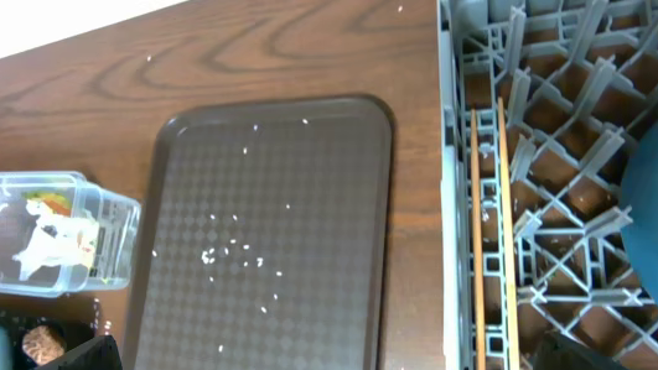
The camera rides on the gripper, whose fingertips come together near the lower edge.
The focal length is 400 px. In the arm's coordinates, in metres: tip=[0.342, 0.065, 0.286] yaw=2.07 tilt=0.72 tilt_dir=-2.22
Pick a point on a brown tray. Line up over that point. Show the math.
Brown tray: pixel (250, 352)
Going straight down, the gripper lands at: (442, 327)
Offset right in the picture ≈ -0.194 m
Offset up in the picture ≈ -0.028 m
Picture right, in the arm's axes = (cos(yaw), sin(yaw)) = (cos(2.07), sin(2.07)) = (-0.479, 0.878)
Picture up, in the arm's axes = (-sin(yaw), cos(yaw)) = (-0.878, -0.479)
Move = offset right * picture right + offset up * picture up = -0.194 * (-0.479, 0.878) + (-0.028) * (-0.878, -0.479) = (0.118, -0.157) m
New position = tip + move = (0.342, 0.065) + (0.118, -0.157) = (0.460, -0.092) m
Length of the move = sqrt(0.118^2 + (-0.157)^2) = 0.196 m
Lined up before the move (within 0.02 m)? 0.196 >= 0.02, so no
